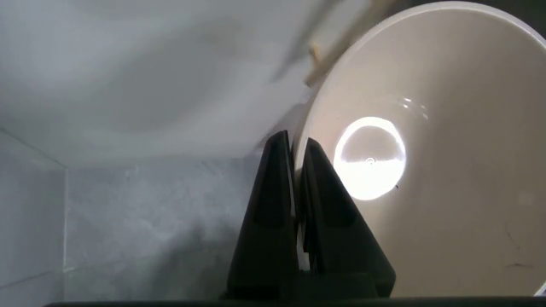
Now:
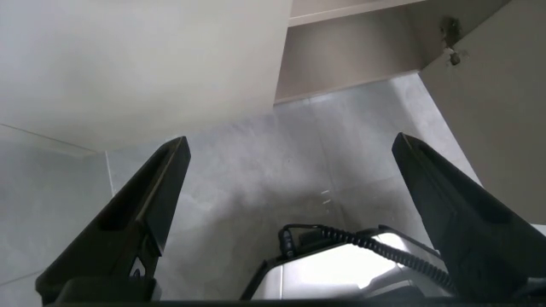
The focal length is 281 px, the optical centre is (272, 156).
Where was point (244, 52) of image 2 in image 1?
[252, 117]
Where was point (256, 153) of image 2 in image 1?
[219, 190]
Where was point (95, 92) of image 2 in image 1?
[119, 124]
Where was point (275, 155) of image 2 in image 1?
[236, 195]
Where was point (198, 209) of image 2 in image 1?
[156, 237]
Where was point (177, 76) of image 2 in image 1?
[192, 124]
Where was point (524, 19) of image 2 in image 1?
hidden
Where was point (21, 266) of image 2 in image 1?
out of view
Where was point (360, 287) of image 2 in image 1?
out of view
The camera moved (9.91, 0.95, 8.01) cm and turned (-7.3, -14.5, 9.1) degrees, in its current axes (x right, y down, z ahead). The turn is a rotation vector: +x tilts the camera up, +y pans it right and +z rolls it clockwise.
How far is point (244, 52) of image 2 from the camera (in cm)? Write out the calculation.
Same point in image 1: (252, 117)
Lens distortion: small
Corrected for the turn = (252, 117) rotated by (7.3, 14.5, -9.1) degrees = (315, 77)
Disparity in x = 315 - 244 = 71 px
Pixels from centre = 315 - 272 = 43 px
Depth = (focal length × move right - pixels from centre × move ahead) / disparity = (281 × 9.91 - 43 × 8.01) / 71 = (2784.71 - 344.43) / 71 = 2440.28 / 71 = 34.4 cm
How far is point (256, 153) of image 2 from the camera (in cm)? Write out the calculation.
Same point in image 1: (219, 190)
Lens distortion: small
Corrected for the turn = (219, 190) rotated by (7.3, 14.5, -9.1) degrees = (294, 156)
Disparity in x = 294 - 256 = 38 px
Pixels from centre = 294 - 272 = 22 px
Depth = (focal length × move right - pixels from centre × move ahead) / disparity = (281 × 9.91 - 22 × 8.01) / 38 = (2784.71 - 176.22) / 38 = 2608.49 / 38 = 68.6 cm
